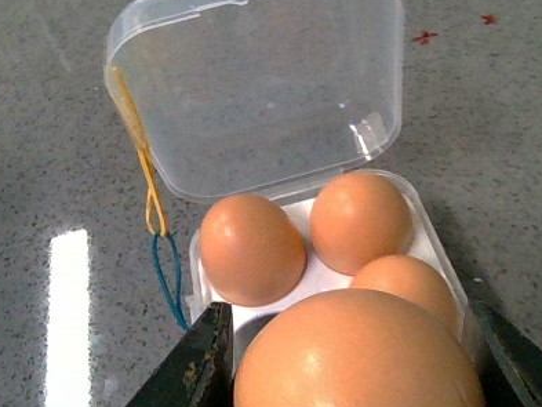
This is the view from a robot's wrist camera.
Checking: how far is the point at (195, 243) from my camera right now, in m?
0.233m
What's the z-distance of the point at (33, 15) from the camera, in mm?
495mm
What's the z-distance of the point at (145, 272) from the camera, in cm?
28.0cm
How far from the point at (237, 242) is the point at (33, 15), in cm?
39.4cm
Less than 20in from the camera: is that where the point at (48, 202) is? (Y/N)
Y
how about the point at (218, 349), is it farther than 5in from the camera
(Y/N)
N
